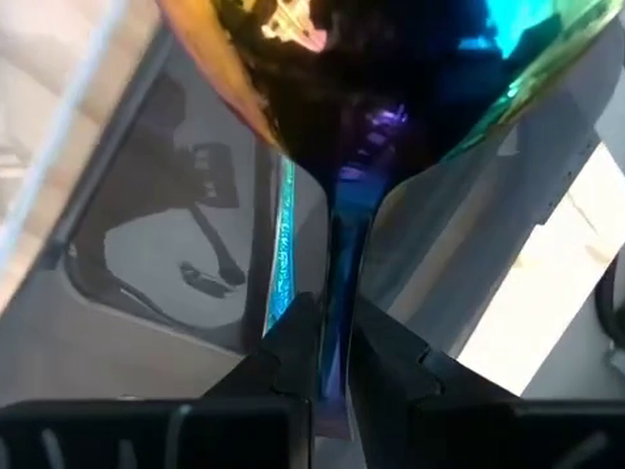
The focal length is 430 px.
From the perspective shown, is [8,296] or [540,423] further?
[8,296]

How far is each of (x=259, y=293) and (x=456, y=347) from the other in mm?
139

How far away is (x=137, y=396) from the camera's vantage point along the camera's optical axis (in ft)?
0.65

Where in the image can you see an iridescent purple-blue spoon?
[378, 63]

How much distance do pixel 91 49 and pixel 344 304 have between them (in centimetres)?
14.3

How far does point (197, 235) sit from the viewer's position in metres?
0.19

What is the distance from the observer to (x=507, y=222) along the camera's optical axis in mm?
255

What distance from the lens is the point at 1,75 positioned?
5.77 inches

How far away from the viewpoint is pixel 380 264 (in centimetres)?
23.5

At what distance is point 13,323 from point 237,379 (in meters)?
0.15

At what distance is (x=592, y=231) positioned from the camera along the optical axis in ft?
1.05

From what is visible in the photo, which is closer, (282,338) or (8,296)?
(282,338)

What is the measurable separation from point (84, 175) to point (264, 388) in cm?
14.4

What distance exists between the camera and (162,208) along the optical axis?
183 mm

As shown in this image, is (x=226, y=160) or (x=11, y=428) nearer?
(x=11, y=428)

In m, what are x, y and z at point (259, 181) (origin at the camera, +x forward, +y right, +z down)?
(0.199, -0.025, -0.024)

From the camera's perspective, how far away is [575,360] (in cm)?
157.8

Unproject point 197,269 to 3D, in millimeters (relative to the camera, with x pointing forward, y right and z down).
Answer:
(196, -54, 16)
